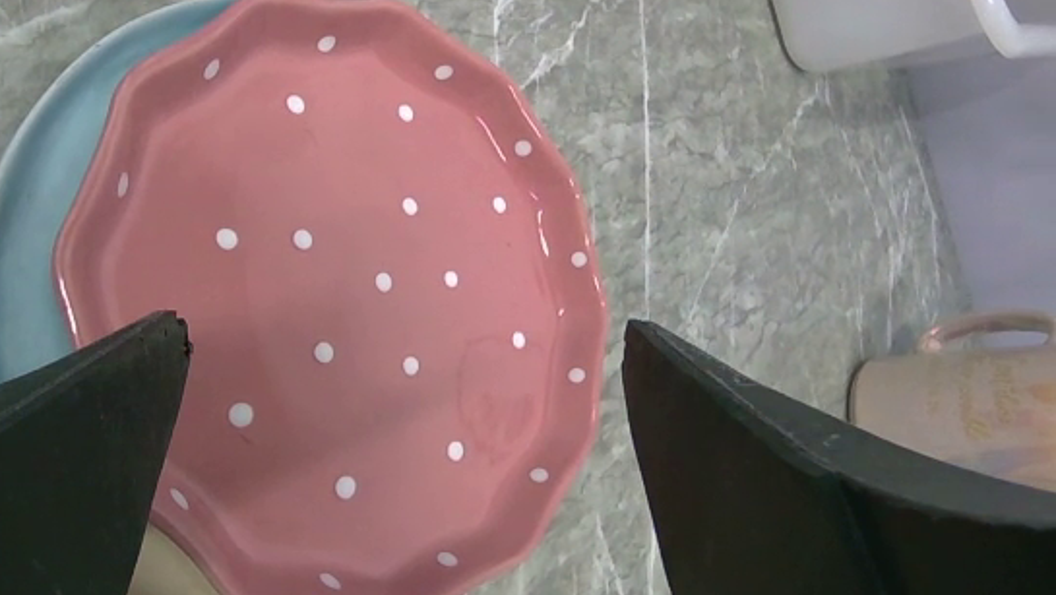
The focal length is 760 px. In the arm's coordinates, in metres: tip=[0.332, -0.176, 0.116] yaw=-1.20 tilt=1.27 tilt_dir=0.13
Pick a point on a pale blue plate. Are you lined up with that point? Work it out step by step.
Pale blue plate: pixel (16, 326)
Where the gripper would land, going straight down: (229, 376)
Gap right in the image ≈ -0.053 m
Gap up in the image ≈ 0.010 m
Image right, in the arm's axes = (cos(yaw), sin(yaw)) = (cos(-1.20), sin(-1.20)) = (0.362, -0.932)
Image up, in the arm's axes = (-sin(yaw), cos(yaw)) = (0.932, 0.362)
Move = gap right * image right + gap up * image up = -0.053 * (0.362, -0.932) + 0.010 * (0.932, 0.362) = (-0.010, 0.053) m
Target = tip + move = (0.332, -0.176) + (-0.010, 0.053) = (0.322, -0.123) m
Distance to move = sqrt((-0.010)^2 + 0.053^2) = 0.054 m
Lined up (within 0.02 m)? 0.054 >= 0.02, so no
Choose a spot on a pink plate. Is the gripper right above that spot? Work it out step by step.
Pink plate: pixel (322, 181)
Where the gripper would land, going straight down: (229, 376)
Gap right in the image ≈ 0.024 m
Gap up in the image ≈ 0.065 m
Image right, in the arm's axes = (cos(yaw), sin(yaw)) = (cos(-1.20), sin(-1.20)) = (0.362, -0.932)
Image up, in the arm's axes = (-sin(yaw), cos(yaw)) = (0.932, 0.362)
Move = gap right * image right + gap up * image up = 0.024 * (0.362, -0.932) + 0.065 * (0.932, 0.362) = (0.069, 0.001) m
Target = tip + move = (0.332, -0.176) + (0.069, 0.001) = (0.401, -0.175) m
Distance to move = sqrt(0.069^2 + 0.001^2) = 0.069 m
Lined up (within 0.02 m)? 0.069 >= 0.02, so no
